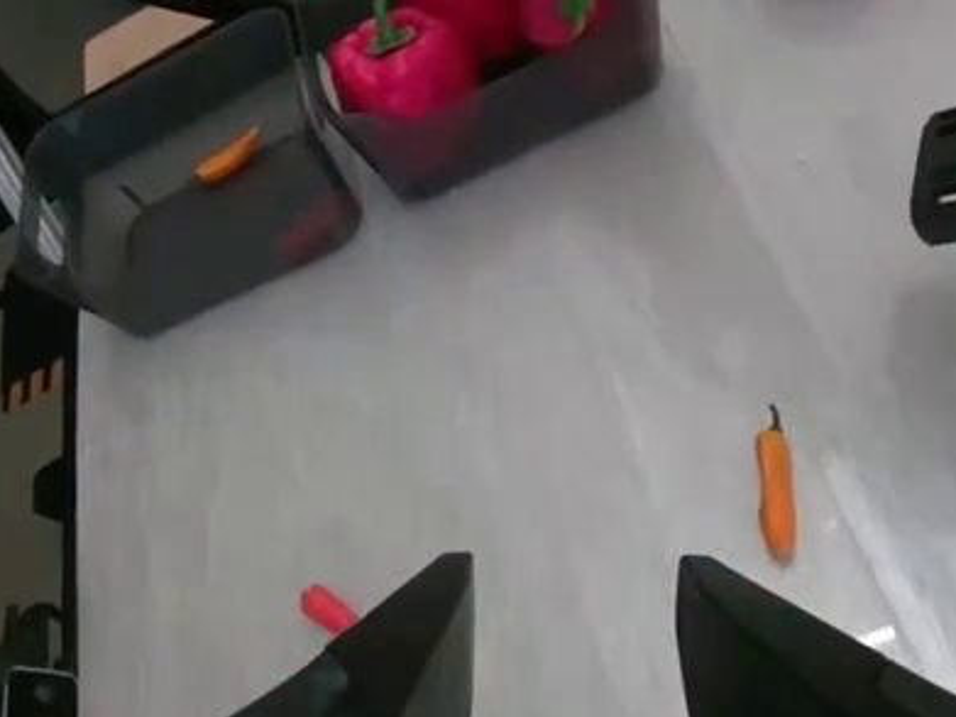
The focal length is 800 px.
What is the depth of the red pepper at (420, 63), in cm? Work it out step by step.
Real size ~ 8.1 cm
Edge pixels: (332, 51), (477, 72)
Size in the image = sqrt((477 - 332)**2 + (72 - 51)**2) = 147 px
Distance = focal length * real size / size in the image = 800 * 8.1 / 147 = 44.1 cm
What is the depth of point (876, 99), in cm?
40.6
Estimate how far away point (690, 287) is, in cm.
39.9
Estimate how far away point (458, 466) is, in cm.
40.3
